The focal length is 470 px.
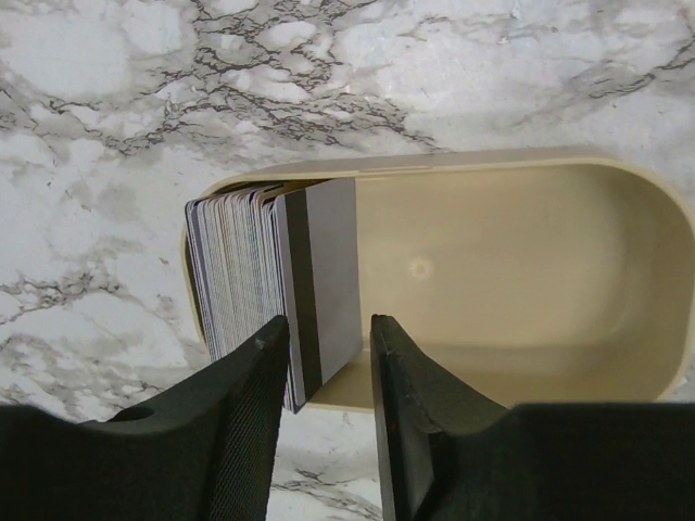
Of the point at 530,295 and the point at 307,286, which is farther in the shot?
the point at 530,295

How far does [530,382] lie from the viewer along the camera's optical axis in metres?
0.204

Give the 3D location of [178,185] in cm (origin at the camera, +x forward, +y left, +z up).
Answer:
(24.0, 8.6, 3.8)

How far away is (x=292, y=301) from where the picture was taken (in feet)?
0.562

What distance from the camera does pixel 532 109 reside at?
0.593 ft

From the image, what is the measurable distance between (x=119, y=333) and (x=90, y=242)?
0.058 metres

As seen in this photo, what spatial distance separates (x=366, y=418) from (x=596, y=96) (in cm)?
18.5

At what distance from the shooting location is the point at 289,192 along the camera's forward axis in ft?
0.586

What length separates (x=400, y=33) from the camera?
0.611 feet

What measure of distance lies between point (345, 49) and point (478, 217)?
8.9 cm

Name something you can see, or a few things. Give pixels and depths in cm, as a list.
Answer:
- outermost card (323, 277): 18.9 cm
- shallow tan tray (540, 179): 18.7 cm

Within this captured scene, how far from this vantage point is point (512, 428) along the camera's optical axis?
0.037m

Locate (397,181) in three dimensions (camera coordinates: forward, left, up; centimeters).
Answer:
(20.5, -2.2, 3.4)

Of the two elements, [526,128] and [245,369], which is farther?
[526,128]

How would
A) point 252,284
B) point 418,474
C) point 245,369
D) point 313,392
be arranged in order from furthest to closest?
point 313,392 > point 252,284 > point 245,369 > point 418,474

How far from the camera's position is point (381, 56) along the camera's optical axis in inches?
7.52

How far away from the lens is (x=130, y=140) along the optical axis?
9.43 inches

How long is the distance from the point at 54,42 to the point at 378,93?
167 millimetres
